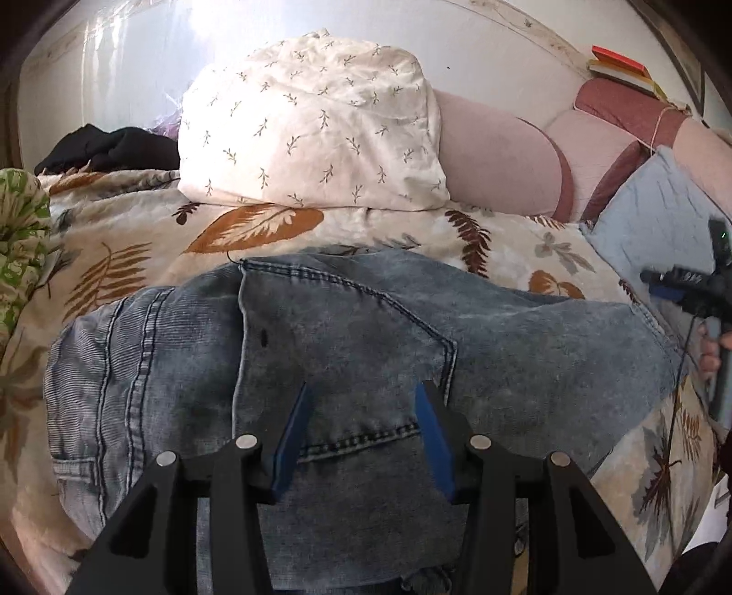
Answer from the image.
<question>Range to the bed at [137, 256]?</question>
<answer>227 mm.</answer>
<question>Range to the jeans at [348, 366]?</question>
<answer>146 mm.</answer>
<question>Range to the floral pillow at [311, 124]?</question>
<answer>278 mm.</answer>
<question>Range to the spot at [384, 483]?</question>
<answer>110 mm.</answer>
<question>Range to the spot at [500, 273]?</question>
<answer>302 mm.</answer>
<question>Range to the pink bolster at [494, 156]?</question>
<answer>431 mm.</answer>
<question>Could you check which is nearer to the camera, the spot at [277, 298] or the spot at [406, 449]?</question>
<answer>It looks like the spot at [406, 449] is nearer.</answer>
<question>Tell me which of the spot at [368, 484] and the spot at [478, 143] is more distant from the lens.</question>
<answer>The spot at [478, 143] is deeper.</answer>
